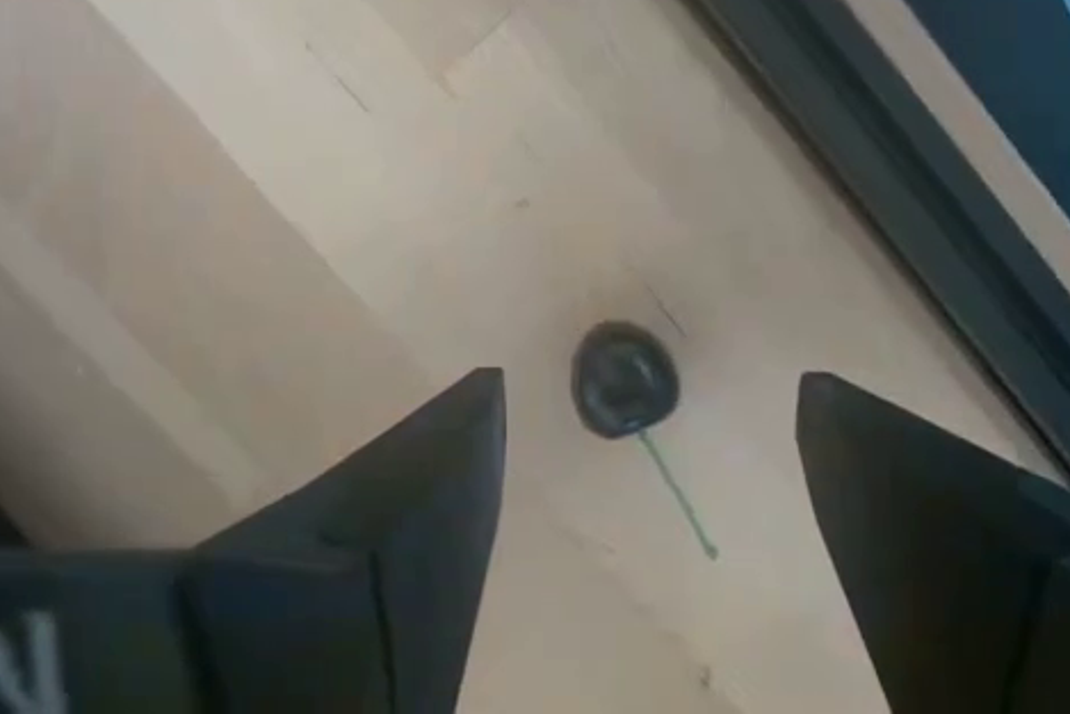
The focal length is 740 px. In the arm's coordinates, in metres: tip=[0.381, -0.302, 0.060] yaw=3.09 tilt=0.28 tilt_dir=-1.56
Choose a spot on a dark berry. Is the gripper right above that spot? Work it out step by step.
Dark berry: at (626, 377)
Going straight down, the gripper lands at: (633, 369)
Error right in the image ≈ -0.002 m
Error up in the image ≈ -0.002 m
Image right, in the arm's axes = (cos(yaw), sin(yaw)) = (cos(3.09), sin(3.09)) = (-0.999, 0.052)
Image up, in the arm's axes = (-sin(yaw), cos(yaw)) = (-0.052, -0.999)
Move = error right × image right + error up × image up = -0.002 × (-0.999, 0.052) + (-0.002) × (-0.052, -0.999) = (0.002, 0.002) m
Goal = tip + move = (0.381, -0.302) + (0.002, 0.002) = (0.383, -0.300) m
Length of the move = √(0.002² + 0.002²) = 0.003 m
Lined up (within 0.02 m)? 0.003 < 0.02, so yes
